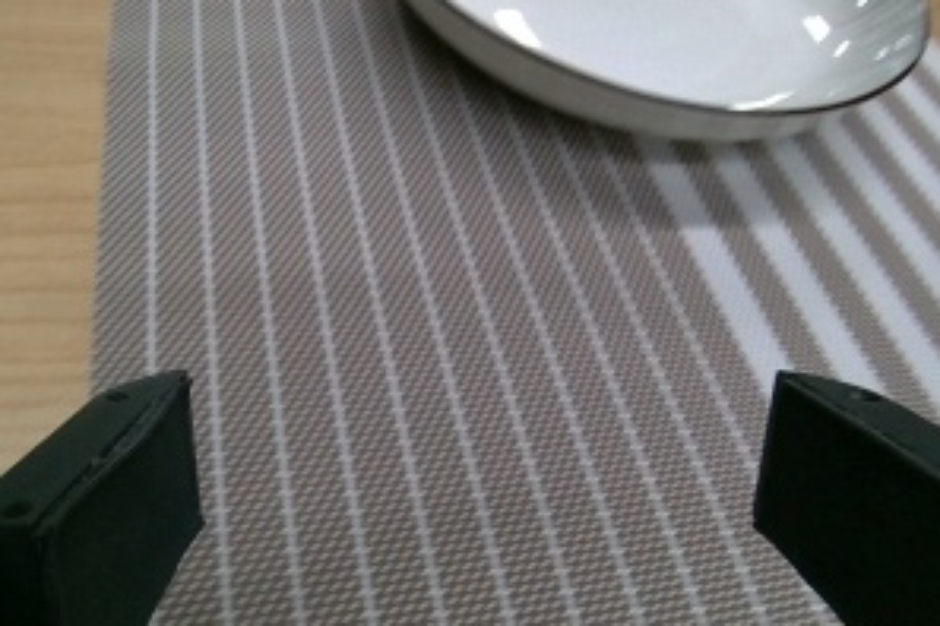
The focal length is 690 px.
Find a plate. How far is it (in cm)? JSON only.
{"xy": [672, 61], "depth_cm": 23.4}
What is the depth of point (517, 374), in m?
0.159
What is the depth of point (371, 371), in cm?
15.4
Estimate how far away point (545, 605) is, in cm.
13.1
